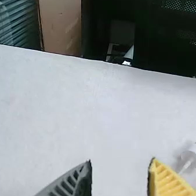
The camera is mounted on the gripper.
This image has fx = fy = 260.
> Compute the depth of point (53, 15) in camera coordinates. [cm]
Roughly 131.5 centimeters
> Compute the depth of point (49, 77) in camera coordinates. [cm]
Roughly 45.7 centimeters
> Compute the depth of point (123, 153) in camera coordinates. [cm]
Roughly 31.8 centimeters
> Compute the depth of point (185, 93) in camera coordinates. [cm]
Roughly 44.1 centimeters
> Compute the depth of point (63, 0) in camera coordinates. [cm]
Roughly 137.2 centimeters
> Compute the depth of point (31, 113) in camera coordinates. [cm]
Roughly 37.3 centimeters
